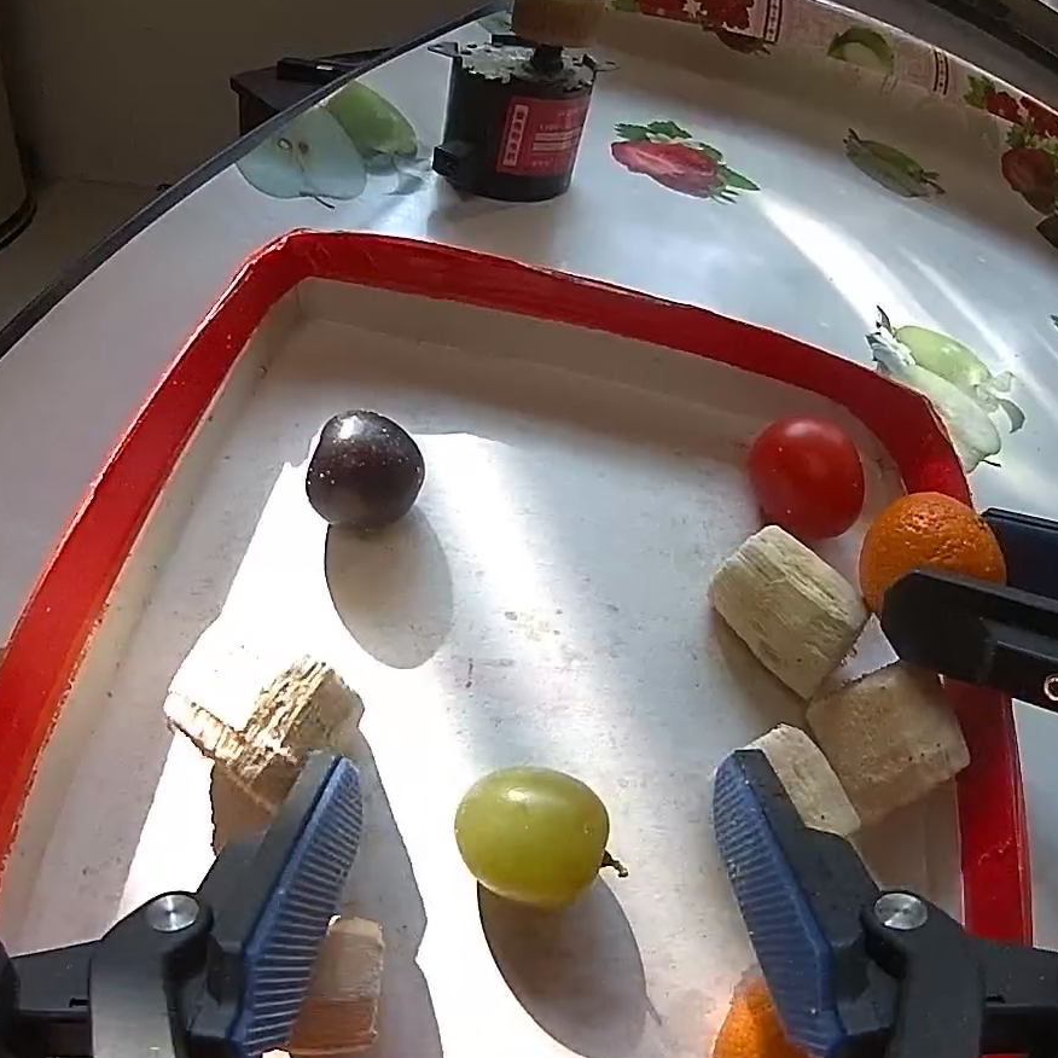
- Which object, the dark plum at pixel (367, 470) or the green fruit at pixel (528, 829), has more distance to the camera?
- the dark plum
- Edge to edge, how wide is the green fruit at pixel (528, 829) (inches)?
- 1.0 in
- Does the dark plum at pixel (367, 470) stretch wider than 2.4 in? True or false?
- false
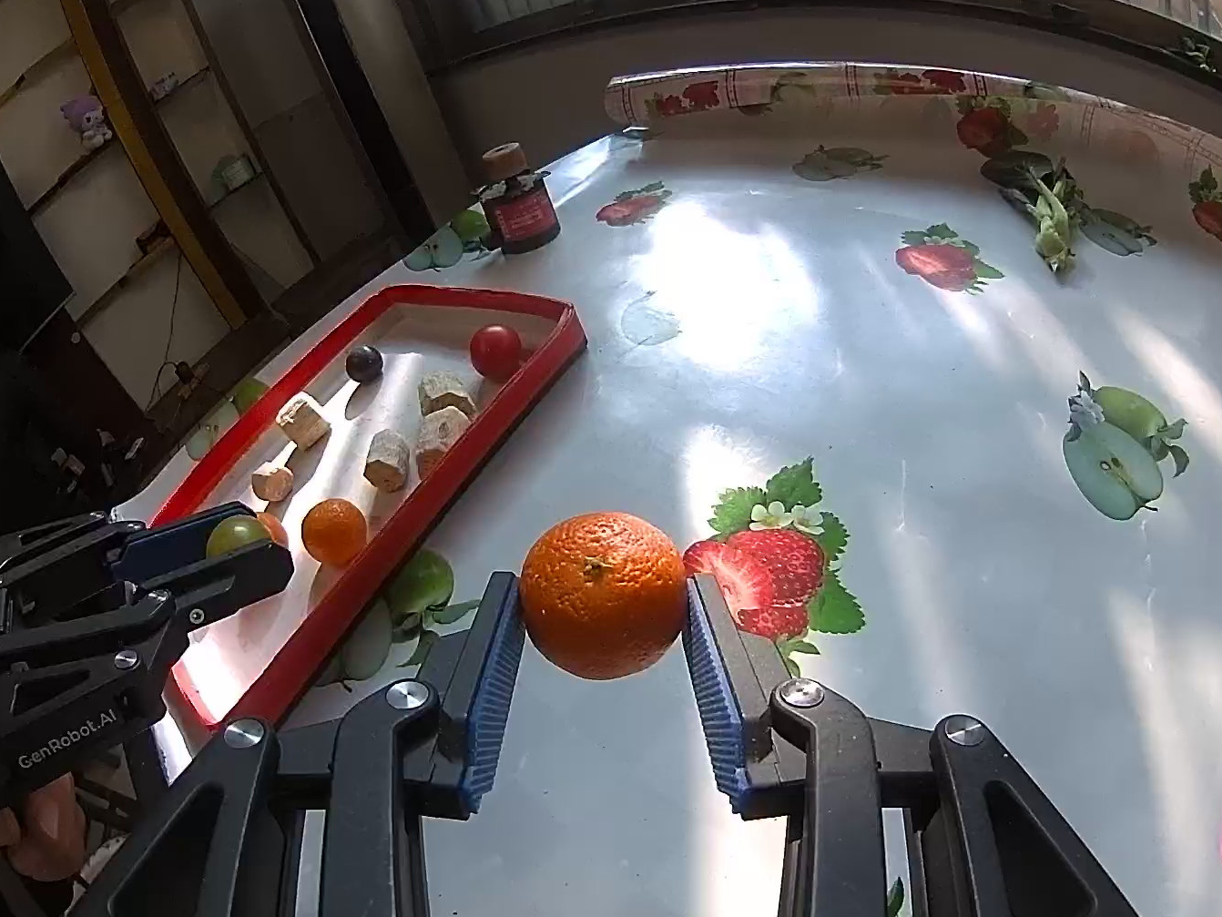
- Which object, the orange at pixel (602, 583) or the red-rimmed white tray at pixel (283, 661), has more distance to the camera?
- the red-rimmed white tray
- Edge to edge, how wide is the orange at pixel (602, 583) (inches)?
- 1.3 in
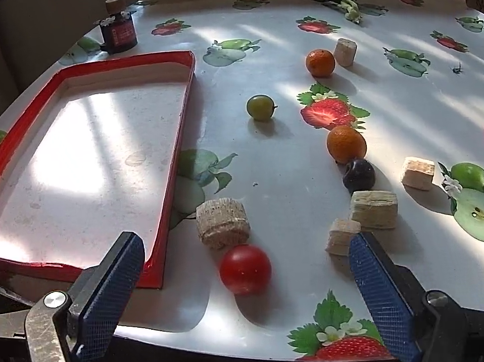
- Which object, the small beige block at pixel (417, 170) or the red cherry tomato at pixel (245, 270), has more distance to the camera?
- the small beige block
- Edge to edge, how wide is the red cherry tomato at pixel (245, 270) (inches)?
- 1.2 in
